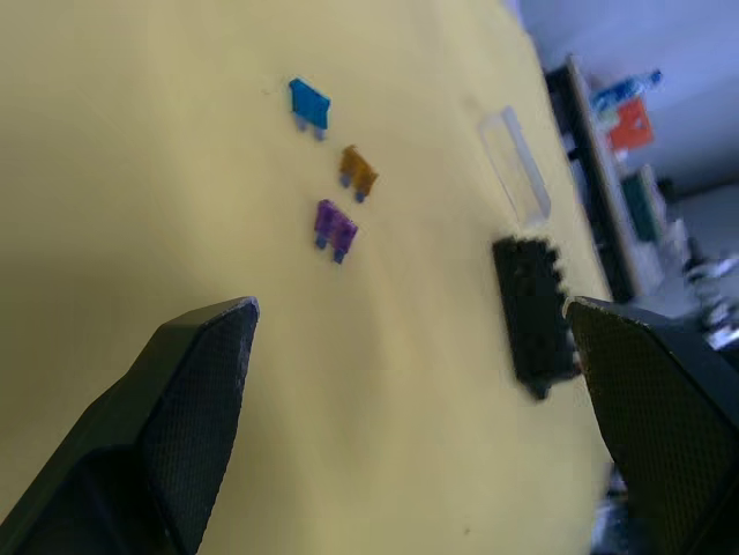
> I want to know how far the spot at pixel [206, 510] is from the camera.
7.1 centimetres.
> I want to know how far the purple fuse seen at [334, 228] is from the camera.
17.0 centimetres.
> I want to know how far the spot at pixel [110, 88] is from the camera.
11.6 centimetres.
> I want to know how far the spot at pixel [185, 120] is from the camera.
13.3 centimetres.
